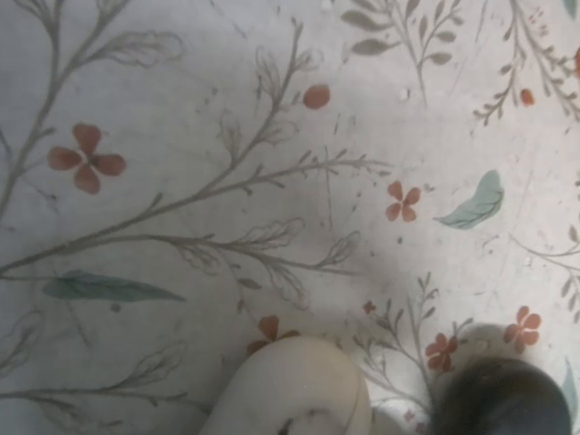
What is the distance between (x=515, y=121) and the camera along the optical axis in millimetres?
124

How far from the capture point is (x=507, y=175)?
12.4 cm

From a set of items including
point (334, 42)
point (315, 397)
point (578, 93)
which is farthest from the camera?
point (578, 93)

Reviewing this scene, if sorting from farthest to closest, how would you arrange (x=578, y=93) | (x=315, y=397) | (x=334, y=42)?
(x=578, y=93)
(x=334, y=42)
(x=315, y=397)

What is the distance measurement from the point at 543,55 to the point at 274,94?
9.5 centimetres

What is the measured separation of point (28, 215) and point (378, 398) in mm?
104

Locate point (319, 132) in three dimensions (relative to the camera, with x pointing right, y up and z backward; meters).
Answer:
(0.009, 0.021, -0.108)

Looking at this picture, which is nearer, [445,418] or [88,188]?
[88,188]

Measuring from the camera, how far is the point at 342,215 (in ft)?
0.362

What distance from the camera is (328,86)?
0.108 metres

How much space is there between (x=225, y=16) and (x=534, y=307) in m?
0.134

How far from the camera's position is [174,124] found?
3.89 inches

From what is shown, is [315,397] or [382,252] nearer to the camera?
[315,397]

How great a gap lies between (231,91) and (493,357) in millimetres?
119

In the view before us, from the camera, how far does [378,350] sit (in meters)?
0.116

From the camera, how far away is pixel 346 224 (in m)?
0.111

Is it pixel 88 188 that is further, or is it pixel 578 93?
pixel 578 93

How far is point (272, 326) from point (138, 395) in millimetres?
37

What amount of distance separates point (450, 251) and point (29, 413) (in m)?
0.120

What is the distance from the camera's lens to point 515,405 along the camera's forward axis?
0.108m

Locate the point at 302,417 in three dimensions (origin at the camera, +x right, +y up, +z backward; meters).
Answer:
(0.003, -0.043, -0.085)

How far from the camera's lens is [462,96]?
0.389 ft

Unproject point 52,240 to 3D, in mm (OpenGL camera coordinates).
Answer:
(-53, -5, -93)
